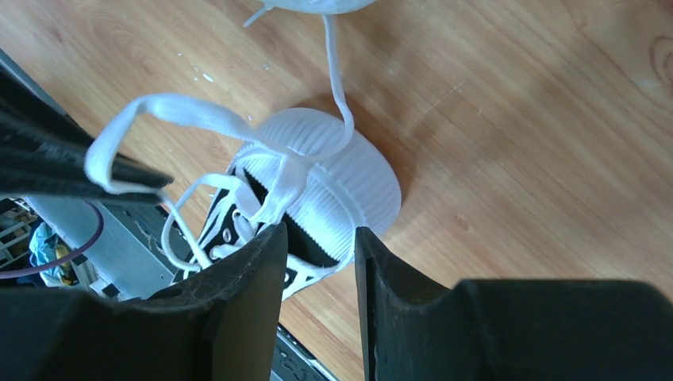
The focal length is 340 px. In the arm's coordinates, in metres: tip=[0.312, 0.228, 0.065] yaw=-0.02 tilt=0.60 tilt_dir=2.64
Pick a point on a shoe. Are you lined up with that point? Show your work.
Shoe: at (307, 178)
Spot straight below the gripper: (332, 215)
Error right in the image ≈ -0.012 m
Error up in the image ≈ 0.017 m
Image right, in the arm's axes = (cos(yaw), sin(yaw)) = (cos(-0.02), sin(-0.02)) = (1.000, -0.020)
Image up, in the arm's axes = (-sin(yaw), cos(yaw)) = (0.020, 1.000)
Move = error right * image right + error up * image up = -0.012 * (1.000, -0.020) + 0.017 * (0.020, 1.000) = (-0.012, 0.017) m
Target = tip + move = (0.312, 0.228) + (-0.012, 0.017) = (0.300, 0.245) m
Distance to move = sqrt((-0.012)^2 + 0.017^2) = 0.021 m
Lined up (within 0.02 m)? 0.021 >= 0.02, so no
